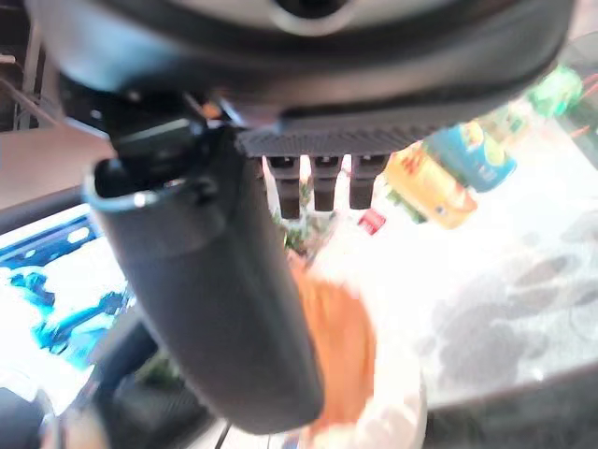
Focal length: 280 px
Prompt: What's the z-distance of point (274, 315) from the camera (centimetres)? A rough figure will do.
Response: approx. 7 cm

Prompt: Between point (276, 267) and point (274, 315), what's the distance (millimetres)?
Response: approx. 13 mm

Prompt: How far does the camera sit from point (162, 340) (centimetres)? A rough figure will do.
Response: approx. 7 cm

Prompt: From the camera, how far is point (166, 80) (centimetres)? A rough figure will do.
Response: approx. 4 cm

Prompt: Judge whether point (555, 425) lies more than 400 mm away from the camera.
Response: no

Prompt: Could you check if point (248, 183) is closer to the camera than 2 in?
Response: no

